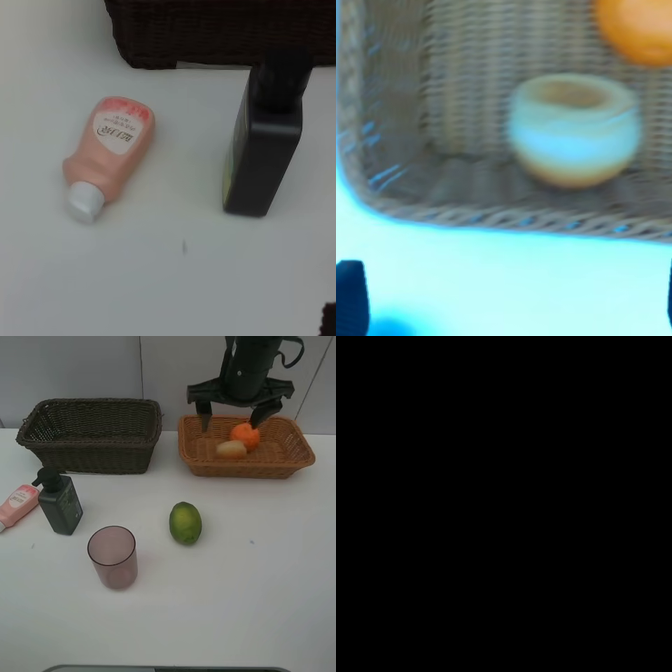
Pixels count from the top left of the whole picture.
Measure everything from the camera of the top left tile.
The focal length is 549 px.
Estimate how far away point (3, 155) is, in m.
0.461
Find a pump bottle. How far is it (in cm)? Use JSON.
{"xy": [264, 146], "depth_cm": 35.6}
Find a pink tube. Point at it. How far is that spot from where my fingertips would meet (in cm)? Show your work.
Where the fingertips would meet: at (139, 324), depth: about 12.4 cm
Pink tube: at (109, 153), depth: about 42.7 cm
Forward = object depth - fingertip depth = 42.7 - 12.4 = 30.3 cm
Right of the fingertips: about -1.5 cm
Down from the fingertips: about -5.8 cm
Straight-line distance = sqrt(forward^2 + right^2 + down^2) = sqrt(30.3^2 + (-1.5)^2 + (-5.8)^2) = 30.9 cm
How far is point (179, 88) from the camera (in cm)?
51.5
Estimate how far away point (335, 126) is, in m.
0.493
